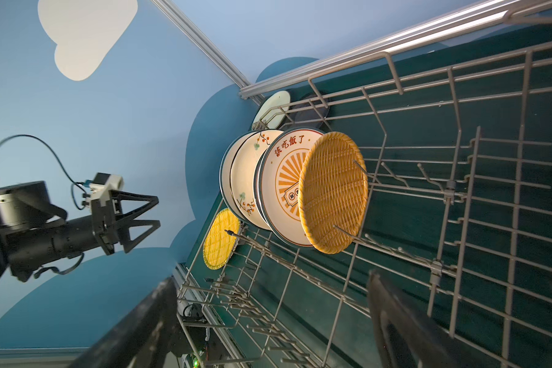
How far must the fingertips go to be at the white sunburst plate near (280, 166)?
1) 0.400 metres 2) 0.272 metres 3) 0.185 metres 4) 0.589 metres
2) 0.272 metres
distance gripper fingertips→the yellow woven plate near (333, 182)?
1) 0.394 metres 2) 0.264 metres
2) 0.264 metres
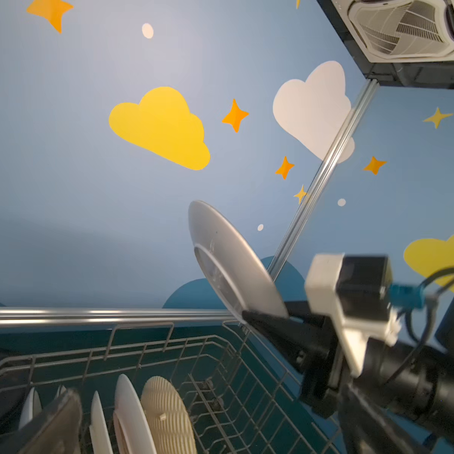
How far must the fingertips go to be at the outermost white plate near (127, 405)?
1) 0.479 metres 2) 0.323 metres
2) 0.323 metres
